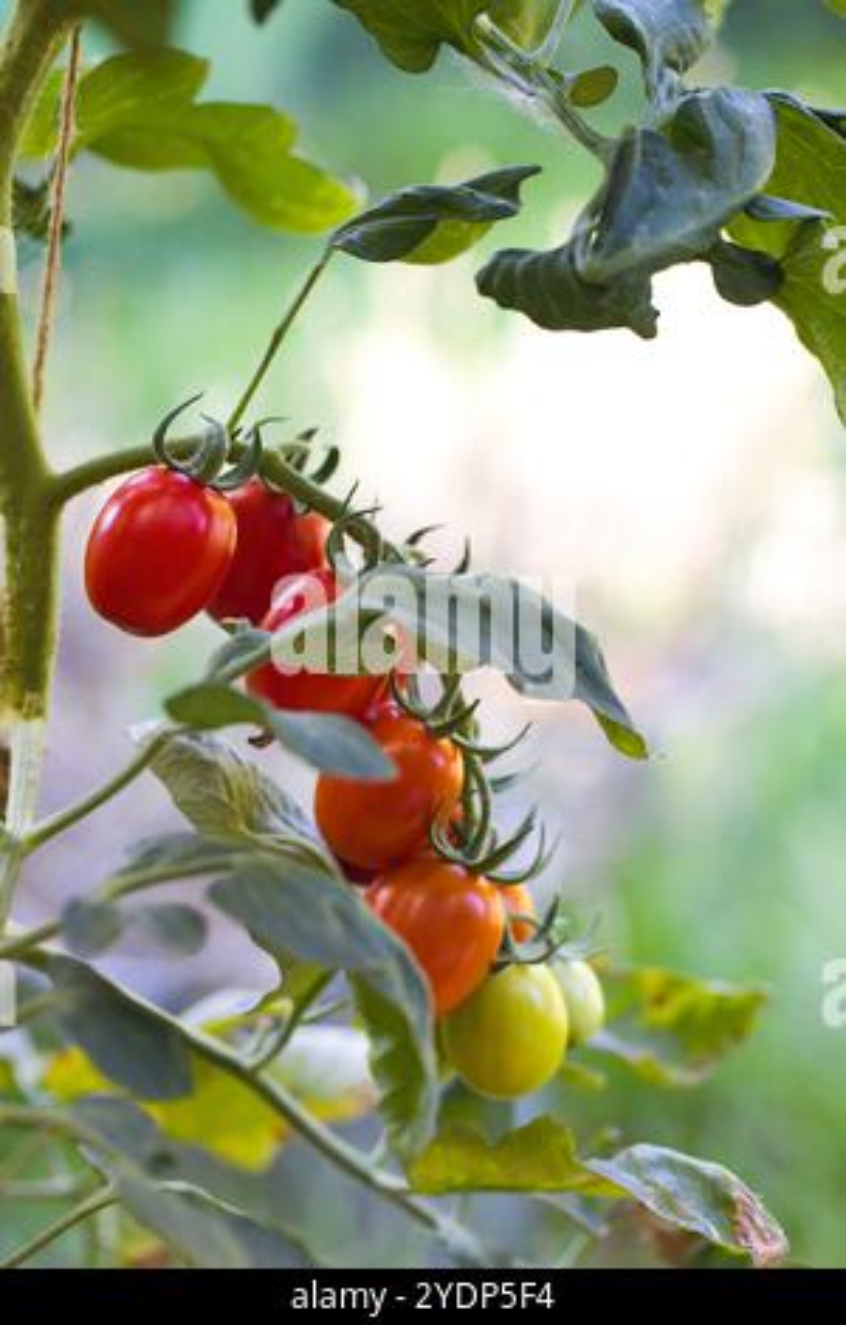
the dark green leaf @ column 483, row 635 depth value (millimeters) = 554
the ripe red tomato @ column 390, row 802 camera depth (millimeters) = 632
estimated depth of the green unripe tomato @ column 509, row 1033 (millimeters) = 664
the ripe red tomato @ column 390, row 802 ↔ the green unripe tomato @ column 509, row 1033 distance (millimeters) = 67
